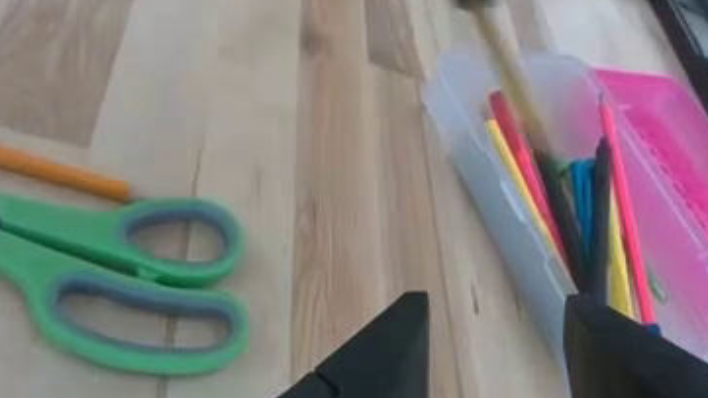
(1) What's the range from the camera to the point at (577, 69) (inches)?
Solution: 16.5
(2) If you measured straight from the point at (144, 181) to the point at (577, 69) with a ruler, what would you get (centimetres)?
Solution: 28.9
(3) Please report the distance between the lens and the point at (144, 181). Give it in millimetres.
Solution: 279
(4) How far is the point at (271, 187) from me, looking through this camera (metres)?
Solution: 0.303
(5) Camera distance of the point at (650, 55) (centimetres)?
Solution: 59.0
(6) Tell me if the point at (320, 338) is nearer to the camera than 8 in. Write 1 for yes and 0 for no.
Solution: 0
